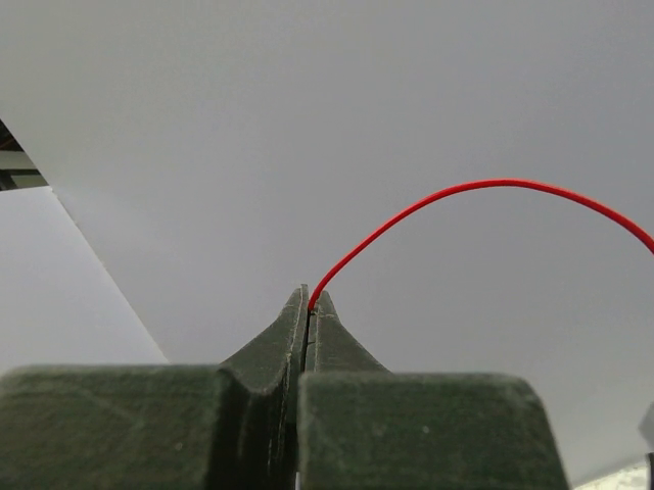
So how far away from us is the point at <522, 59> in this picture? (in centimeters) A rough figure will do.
54 cm.

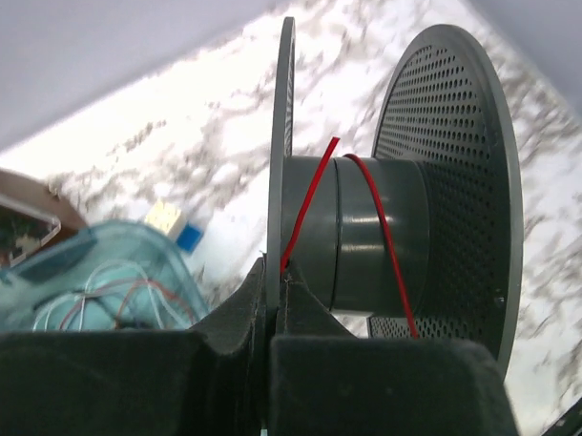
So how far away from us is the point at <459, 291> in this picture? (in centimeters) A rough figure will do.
14 cm.

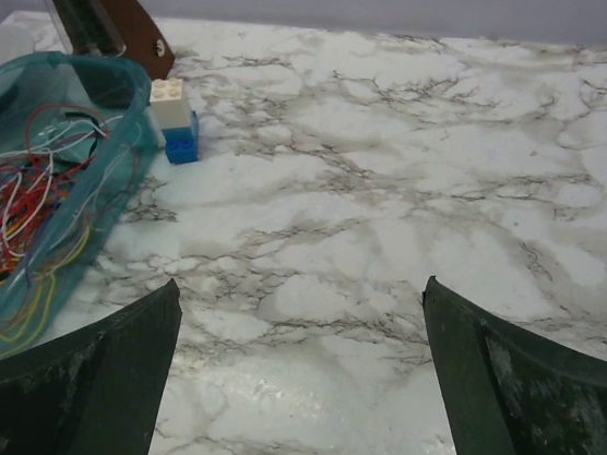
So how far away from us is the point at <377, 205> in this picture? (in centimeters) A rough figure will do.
42 cm.

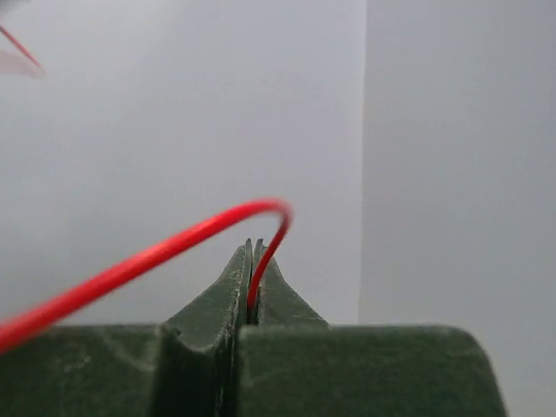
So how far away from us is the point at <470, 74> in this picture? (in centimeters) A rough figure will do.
51 cm.

